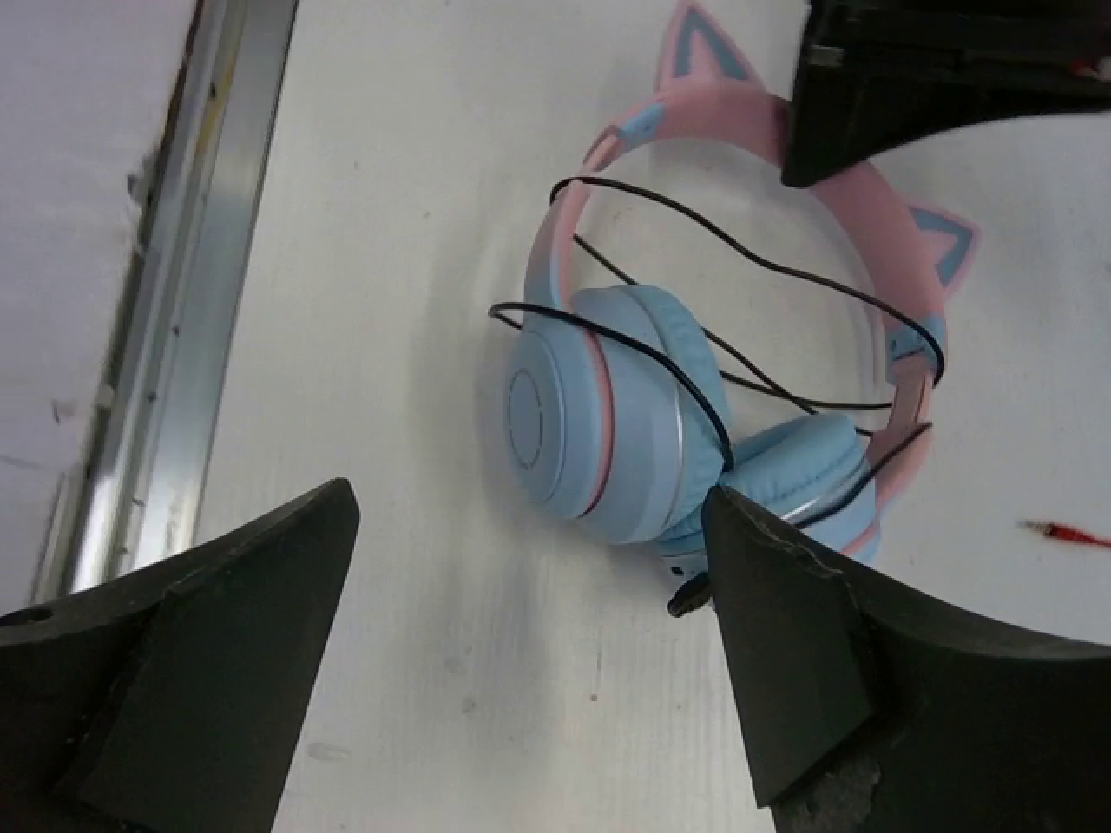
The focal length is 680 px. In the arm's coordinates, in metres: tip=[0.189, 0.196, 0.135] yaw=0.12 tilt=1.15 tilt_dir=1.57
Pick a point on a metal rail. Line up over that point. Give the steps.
Metal rail: at (176, 332)
Going straight down, the gripper lands at: (461, 543)
Gap right in the image: about -0.113 m
Gap up in the image: about 0.077 m
Image right, in the arm's axes = (cos(yaw), sin(yaw)) = (cos(0.12), sin(0.12)) = (0.993, 0.120)
Image up, in the arm's axes = (-sin(yaw), cos(yaw)) = (-0.120, 0.993)
Move = gap right * image right + gap up * image up = -0.113 * (0.993, 0.120) + 0.077 * (-0.120, 0.993) = (-0.121, 0.063) m
Goal = tip + move = (0.189, 0.196) + (-0.121, 0.063) = (0.068, 0.259) m
Distance to move = sqrt((-0.121)^2 + 0.063^2) = 0.136 m
Lined up before the move (within 0.02 m)? 0.136 >= 0.02, so no
